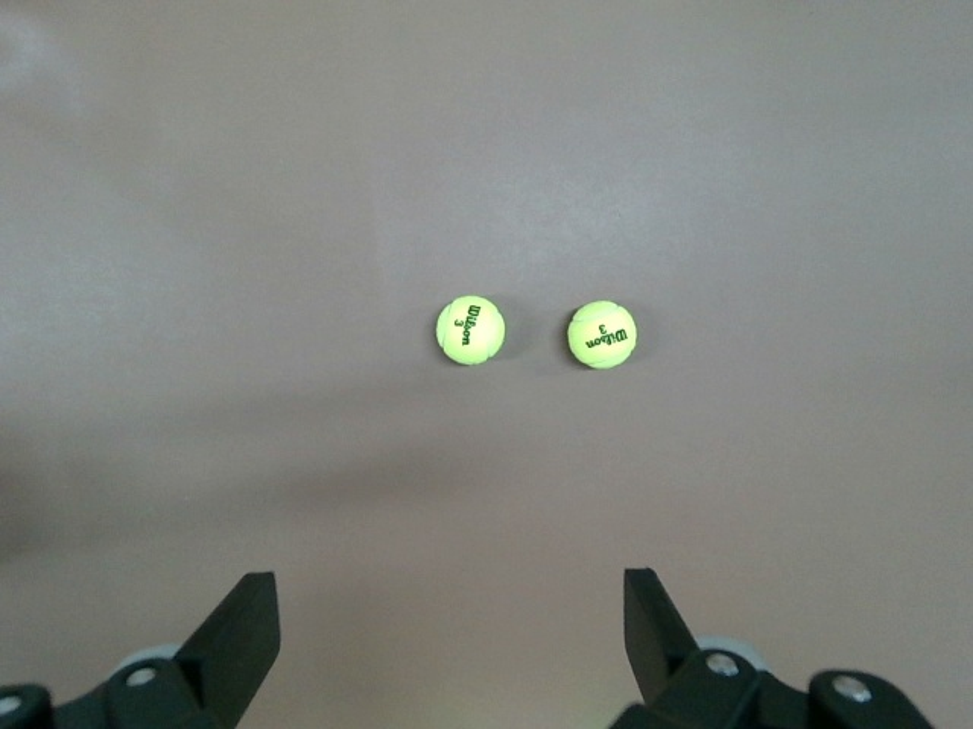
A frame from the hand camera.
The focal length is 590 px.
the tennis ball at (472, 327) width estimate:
6.6 cm
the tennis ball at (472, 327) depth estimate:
56.7 cm
